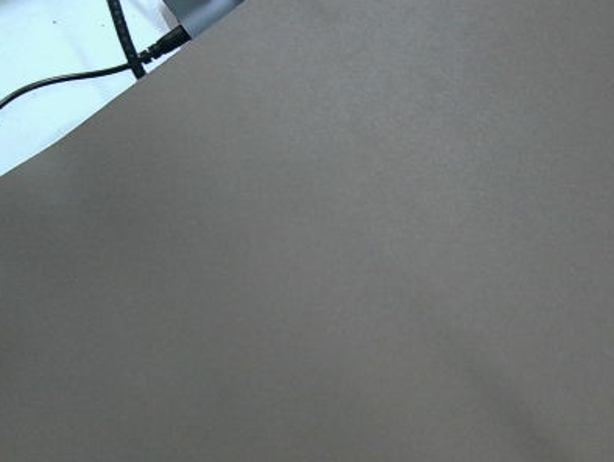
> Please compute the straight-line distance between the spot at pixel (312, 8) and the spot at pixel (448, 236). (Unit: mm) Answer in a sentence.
That's roughly 110 millimetres.
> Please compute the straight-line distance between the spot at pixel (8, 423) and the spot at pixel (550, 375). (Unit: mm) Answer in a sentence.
That's roughly 195 millimetres.
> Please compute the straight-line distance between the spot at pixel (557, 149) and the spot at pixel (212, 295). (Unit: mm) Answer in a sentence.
That's roughly 136 millimetres.
